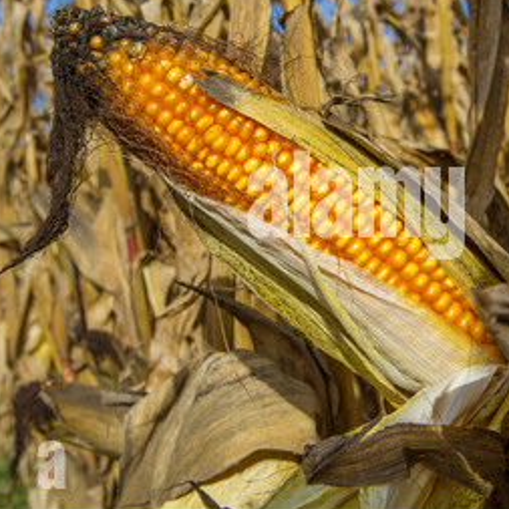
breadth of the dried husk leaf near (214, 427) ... 2.5 inches
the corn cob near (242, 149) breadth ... 1.6 inches
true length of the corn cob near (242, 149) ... 7.4 inches
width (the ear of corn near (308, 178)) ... 2.3 inches
